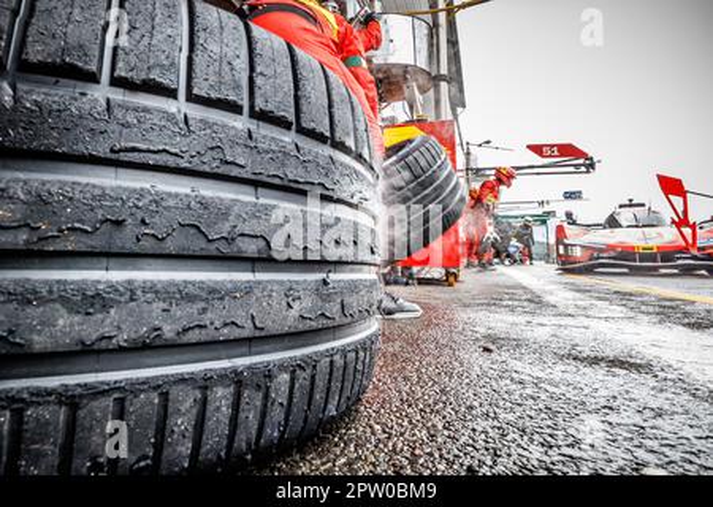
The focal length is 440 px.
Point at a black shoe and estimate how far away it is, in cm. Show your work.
Pixel: (398, 308)
Opposite edges: (379, 303), (422, 312)
Size in the image = √((422 - 379)² + (312 - 303)²) = 44 px
True size ≈ 23.1 cm
Depth = focal length · true size / size in the image = 440 · 23.1 / 44 = 231.0 cm
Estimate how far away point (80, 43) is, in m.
0.721
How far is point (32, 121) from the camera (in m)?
0.699
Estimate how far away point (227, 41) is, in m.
0.801
